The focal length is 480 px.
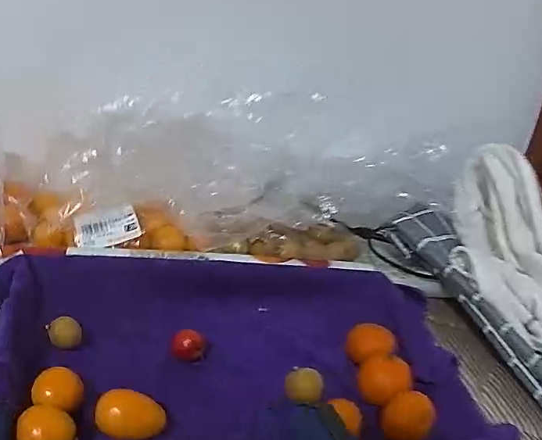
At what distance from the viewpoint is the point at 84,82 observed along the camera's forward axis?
434mm

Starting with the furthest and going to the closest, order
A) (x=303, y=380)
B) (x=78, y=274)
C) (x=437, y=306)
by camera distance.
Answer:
(x=437, y=306) → (x=78, y=274) → (x=303, y=380)

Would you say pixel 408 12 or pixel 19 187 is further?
pixel 408 12

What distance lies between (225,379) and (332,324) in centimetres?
12.3

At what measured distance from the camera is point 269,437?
0.288 meters

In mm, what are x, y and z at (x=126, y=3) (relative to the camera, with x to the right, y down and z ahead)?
(-125, -211, 412)

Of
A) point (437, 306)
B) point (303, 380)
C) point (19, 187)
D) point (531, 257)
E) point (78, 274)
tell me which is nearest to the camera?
point (303, 380)

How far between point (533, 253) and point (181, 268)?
0.350 metres

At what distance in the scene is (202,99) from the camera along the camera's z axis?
469mm

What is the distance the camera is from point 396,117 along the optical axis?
57.7cm

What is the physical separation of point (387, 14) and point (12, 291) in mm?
477

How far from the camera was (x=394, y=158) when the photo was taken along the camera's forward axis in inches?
20.71

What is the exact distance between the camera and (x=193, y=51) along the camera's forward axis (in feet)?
1.500

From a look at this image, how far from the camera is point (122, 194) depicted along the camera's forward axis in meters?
0.437

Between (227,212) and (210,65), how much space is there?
0.498 feet

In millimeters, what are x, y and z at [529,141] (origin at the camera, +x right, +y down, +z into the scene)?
(420, -134, 684)

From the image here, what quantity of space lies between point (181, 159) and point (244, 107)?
3.17 inches

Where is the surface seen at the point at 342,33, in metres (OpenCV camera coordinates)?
(0.087, -0.205, 0.501)

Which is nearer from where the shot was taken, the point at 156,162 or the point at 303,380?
the point at 303,380

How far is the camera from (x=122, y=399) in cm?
25.1

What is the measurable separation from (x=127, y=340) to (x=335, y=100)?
0.354 metres

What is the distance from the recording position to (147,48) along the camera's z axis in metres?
0.440

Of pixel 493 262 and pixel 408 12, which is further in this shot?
pixel 408 12
